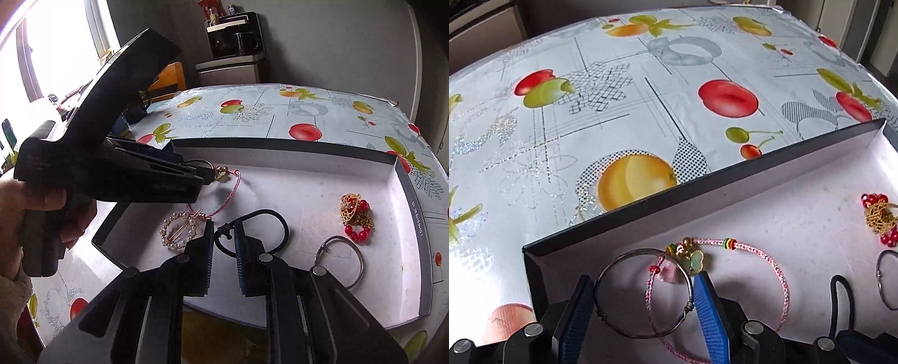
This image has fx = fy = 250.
### Does the camera see the fruit-print table @ (604,111) from a shorter distance than the shallow box @ (686,189)? Return a boolean.
False

### I'd like the distance from the camera to the white tray @ (802,193). In cm, please. Write numbers in words.
Sixteen centimetres

### Estimate the distance that separates the white tray @ (802,193) and the fruit-print table @ (604,111). In cm, please. Write numbers in words.
Seventeen centimetres

### the depth at the spot at pixel (806,328) (cm)? Write numbers in words.
Eleven centimetres

